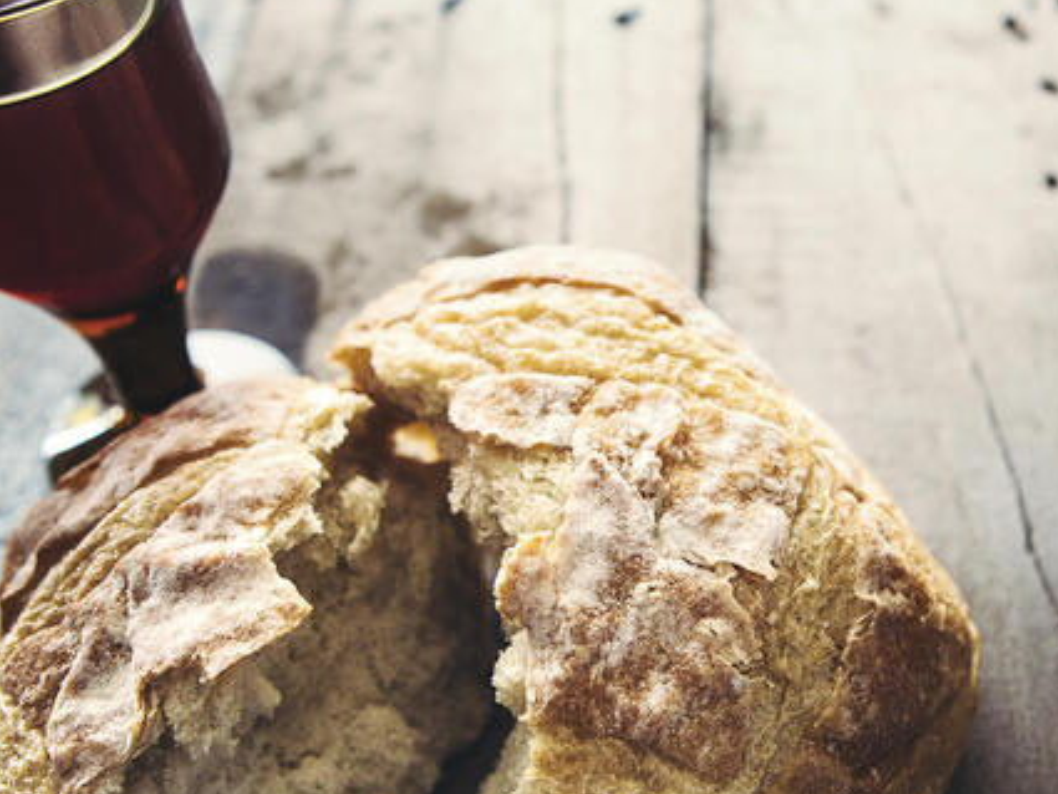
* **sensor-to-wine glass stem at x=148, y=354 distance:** 12.5in.
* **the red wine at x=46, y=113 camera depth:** 10.1in.
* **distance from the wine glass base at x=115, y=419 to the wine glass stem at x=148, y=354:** 1.5in.
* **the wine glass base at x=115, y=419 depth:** 13.6in.
